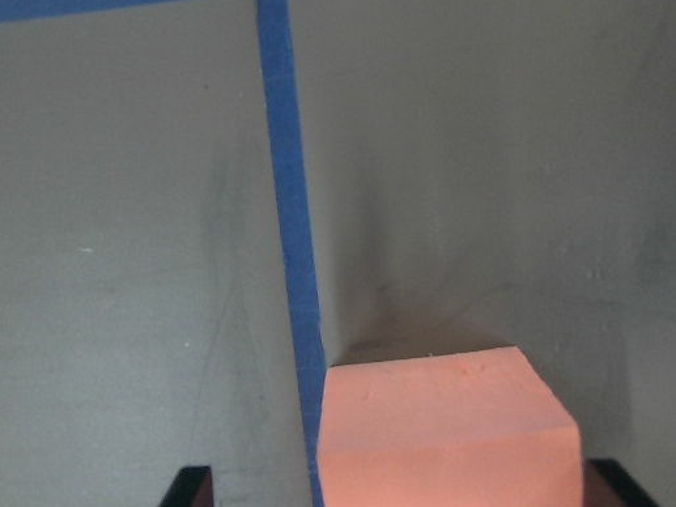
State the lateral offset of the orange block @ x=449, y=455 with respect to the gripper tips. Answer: right: 0.5 inches
